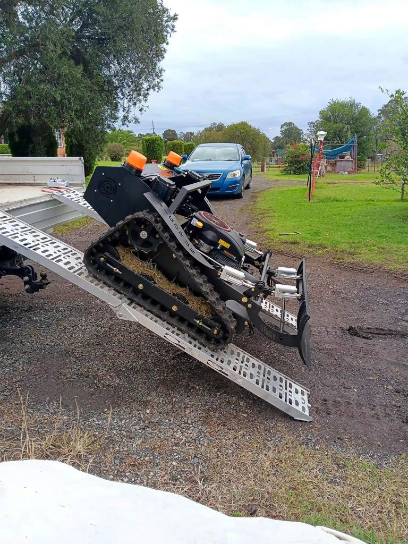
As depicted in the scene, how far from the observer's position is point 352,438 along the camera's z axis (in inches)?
118

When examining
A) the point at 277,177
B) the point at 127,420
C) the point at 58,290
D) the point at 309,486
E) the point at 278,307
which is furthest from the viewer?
the point at 277,177

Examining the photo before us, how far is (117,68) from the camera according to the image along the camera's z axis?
16188 mm

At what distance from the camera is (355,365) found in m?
3.96

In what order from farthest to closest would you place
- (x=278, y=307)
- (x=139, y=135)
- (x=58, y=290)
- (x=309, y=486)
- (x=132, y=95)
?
(x=139, y=135), (x=132, y=95), (x=58, y=290), (x=278, y=307), (x=309, y=486)

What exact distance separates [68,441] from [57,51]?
44.6 ft

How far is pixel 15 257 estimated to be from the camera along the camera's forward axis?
4191 millimetres

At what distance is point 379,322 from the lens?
489 cm

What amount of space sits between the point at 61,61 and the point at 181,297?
1276 centimetres

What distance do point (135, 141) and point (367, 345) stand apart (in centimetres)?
6291

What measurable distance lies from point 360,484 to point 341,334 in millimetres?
2197

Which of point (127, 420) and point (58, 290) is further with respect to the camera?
point (58, 290)

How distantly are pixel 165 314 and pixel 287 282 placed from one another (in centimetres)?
295

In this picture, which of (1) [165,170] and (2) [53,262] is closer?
(2) [53,262]

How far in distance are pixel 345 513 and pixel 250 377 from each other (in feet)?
3.79

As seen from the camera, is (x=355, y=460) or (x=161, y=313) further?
(x=161, y=313)

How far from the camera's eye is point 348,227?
9.12 meters

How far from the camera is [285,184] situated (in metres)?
19.2

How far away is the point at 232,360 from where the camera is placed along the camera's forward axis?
3.41 m

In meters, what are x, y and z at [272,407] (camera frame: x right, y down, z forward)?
(0.52, 1.02, 3.33)

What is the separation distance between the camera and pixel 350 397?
3.47 meters

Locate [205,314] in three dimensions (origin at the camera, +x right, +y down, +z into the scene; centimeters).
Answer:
(1, 33, 338)

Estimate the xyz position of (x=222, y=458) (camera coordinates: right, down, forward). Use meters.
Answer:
(0.12, 1.16, 2.75)
